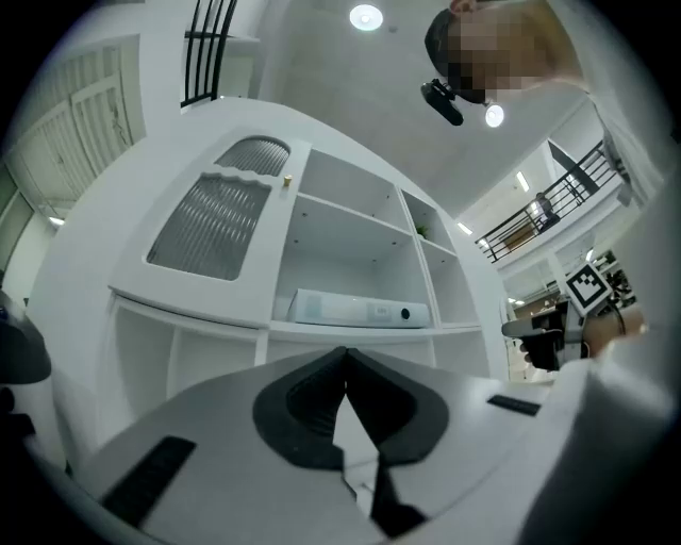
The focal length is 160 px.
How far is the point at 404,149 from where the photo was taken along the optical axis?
8.688ft

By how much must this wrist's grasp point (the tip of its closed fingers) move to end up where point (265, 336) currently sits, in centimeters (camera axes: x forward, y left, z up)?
(10.2, 12.1, -4.4)

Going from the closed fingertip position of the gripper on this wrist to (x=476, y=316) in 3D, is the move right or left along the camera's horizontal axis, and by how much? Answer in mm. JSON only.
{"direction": "right", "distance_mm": 468}

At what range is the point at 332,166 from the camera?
0.553 meters

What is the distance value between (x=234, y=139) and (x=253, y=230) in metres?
0.356

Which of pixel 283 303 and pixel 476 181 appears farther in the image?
pixel 476 181

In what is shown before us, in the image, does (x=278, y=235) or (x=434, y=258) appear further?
(x=434, y=258)

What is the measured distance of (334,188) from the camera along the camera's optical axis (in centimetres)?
63.8

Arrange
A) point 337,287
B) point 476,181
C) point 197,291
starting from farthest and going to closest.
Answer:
point 476,181 > point 337,287 > point 197,291

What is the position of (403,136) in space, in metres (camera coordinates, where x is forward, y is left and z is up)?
(2.429, -1.173, 2.555)

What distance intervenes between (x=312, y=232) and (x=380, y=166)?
3.868ft

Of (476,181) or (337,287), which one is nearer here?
(337,287)

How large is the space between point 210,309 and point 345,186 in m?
0.636

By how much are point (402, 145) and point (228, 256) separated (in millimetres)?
3658

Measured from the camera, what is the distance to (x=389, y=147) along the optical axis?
104.57 inches

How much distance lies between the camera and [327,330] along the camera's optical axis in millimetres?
251

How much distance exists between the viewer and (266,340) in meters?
0.212

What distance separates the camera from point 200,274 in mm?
202

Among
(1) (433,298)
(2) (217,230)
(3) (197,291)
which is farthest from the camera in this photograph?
(1) (433,298)

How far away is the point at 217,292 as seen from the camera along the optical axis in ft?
0.643

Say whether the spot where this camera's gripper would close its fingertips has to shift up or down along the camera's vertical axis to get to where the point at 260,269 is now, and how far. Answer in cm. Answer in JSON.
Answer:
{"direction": "up", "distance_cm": 5.4}

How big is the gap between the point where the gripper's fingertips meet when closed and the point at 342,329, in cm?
15.9

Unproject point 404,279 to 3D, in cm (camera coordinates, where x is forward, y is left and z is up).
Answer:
(50.4, -20.4, -3.0)

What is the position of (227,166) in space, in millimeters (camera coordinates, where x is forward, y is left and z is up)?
(302, 281, 254)

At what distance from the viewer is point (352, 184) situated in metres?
0.623

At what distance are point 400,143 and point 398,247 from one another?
10.719 ft

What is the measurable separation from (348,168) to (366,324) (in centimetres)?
56.7
